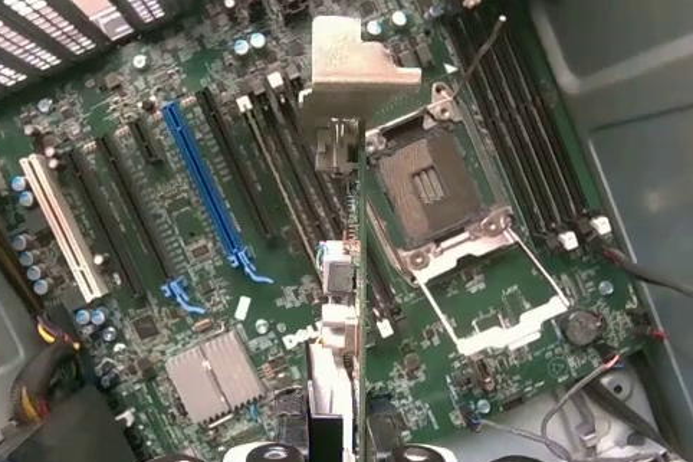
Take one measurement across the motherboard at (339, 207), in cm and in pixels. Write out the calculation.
True span: about 31.0 cm
Endpoints: (67, 314), (566, 118)
Span in the image = sqrt((566 - 67)^2 + (314 - 118)^2) = 536 px
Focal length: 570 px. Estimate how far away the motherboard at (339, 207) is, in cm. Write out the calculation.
Depth = focal length * true span / span in the image = 570 * 31.0 / 536 = 33.0 cm
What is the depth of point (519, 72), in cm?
32.3
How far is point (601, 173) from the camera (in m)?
0.321
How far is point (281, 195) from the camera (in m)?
0.322
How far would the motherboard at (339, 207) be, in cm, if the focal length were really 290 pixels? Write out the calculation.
Depth = focal length * true span / span in the image = 290 * 31.0 / 536 = 16.8 cm
